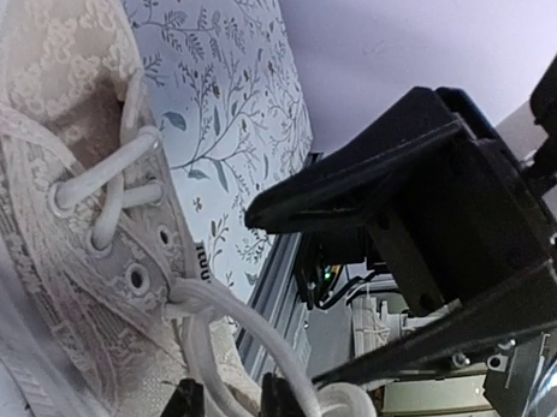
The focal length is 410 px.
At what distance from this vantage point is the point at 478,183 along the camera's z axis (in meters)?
0.13

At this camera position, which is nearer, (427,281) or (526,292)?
(526,292)

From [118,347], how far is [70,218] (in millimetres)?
35

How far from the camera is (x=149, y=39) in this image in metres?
0.22

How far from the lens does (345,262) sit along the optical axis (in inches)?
20.43

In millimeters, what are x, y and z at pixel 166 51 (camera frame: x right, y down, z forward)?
(-69, -99, 238)

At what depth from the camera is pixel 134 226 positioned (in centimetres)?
11.1

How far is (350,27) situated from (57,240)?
0.61 m

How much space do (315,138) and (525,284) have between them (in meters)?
0.62

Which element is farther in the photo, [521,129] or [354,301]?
[354,301]

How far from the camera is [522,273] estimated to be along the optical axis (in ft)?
0.37

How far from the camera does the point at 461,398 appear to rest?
158.63 inches

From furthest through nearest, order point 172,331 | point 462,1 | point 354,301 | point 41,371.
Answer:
point 354,301 → point 462,1 → point 172,331 → point 41,371

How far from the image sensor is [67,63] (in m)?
0.11

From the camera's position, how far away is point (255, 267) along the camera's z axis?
0.35 metres

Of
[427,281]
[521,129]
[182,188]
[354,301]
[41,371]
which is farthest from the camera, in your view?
[354,301]

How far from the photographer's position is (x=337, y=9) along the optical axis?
0.58 meters

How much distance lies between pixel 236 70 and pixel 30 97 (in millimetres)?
274

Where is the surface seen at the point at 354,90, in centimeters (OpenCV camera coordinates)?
(12.8, -19.3, 65.3)

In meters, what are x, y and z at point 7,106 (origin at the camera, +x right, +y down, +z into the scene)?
(-0.060, -0.023, 0.076)

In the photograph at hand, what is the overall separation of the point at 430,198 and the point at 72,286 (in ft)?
0.42

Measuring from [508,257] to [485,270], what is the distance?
12 millimetres
